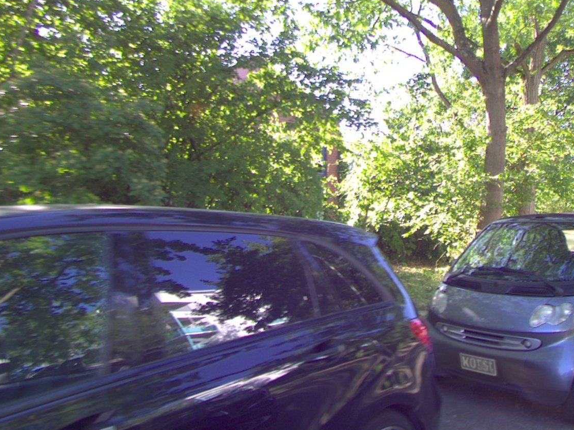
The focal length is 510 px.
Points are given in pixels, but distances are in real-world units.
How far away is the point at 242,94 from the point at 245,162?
1062 mm

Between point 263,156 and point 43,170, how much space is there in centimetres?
361

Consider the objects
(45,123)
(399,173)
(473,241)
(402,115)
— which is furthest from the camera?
(402,115)

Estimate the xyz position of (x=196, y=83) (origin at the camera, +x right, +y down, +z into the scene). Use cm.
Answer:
(-123, -174, 706)

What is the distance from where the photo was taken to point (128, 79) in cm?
669

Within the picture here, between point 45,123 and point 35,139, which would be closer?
point 45,123

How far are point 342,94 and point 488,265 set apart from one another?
3.24 metres

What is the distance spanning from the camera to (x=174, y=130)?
721cm

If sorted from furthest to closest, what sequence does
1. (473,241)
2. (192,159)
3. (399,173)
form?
1. (399,173)
2. (192,159)
3. (473,241)

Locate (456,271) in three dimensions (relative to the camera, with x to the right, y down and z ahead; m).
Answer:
(1.56, 0.50, 4.60)

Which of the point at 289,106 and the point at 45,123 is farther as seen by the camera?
the point at 289,106

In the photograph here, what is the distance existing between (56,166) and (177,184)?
2641 millimetres

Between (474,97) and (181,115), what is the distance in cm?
782

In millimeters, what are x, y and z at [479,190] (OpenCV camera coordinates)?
(4313, -530, 11154)

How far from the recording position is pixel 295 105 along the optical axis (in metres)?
6.53

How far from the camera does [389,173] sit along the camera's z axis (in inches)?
386

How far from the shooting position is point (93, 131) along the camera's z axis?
14.8ft

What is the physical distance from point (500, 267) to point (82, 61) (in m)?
3.93

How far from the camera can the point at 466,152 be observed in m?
10.4

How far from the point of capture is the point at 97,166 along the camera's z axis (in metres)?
4.49

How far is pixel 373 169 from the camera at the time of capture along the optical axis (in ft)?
30.4

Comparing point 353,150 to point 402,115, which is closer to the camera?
point 353,150

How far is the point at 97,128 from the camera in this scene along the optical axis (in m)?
4.51
